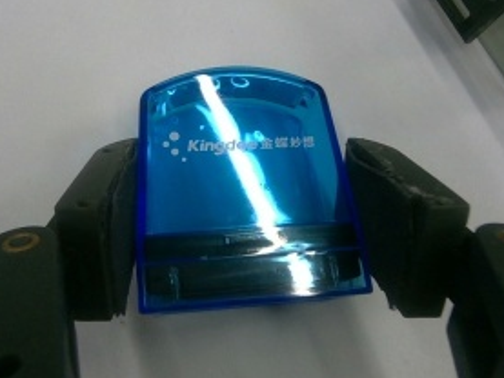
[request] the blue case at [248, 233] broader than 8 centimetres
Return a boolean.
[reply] False
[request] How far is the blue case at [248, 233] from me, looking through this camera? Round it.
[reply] About 8 centimetres
